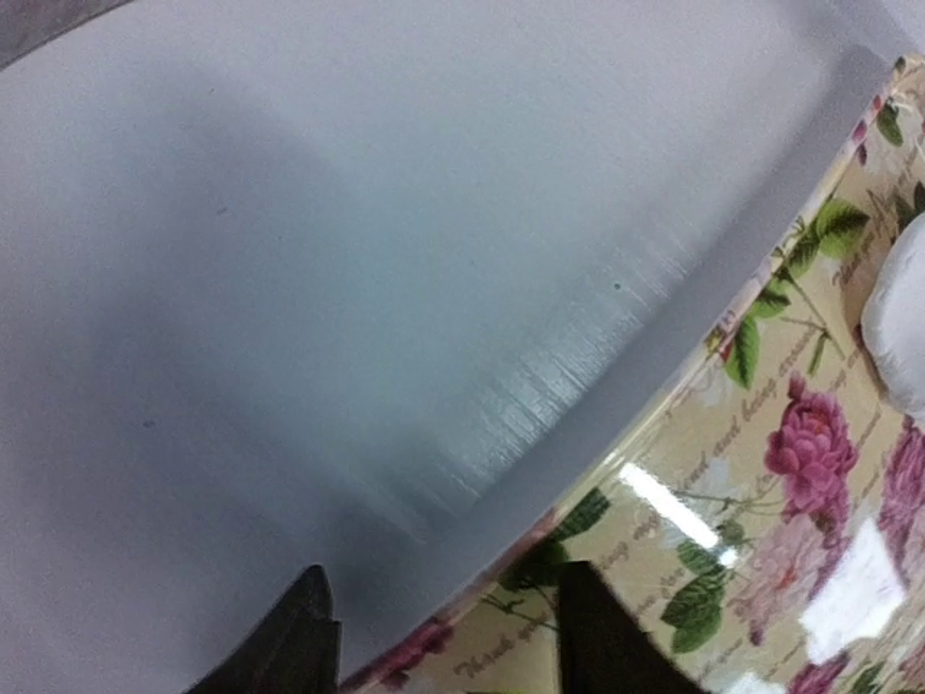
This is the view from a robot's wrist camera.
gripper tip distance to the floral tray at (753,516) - 75 millimeters
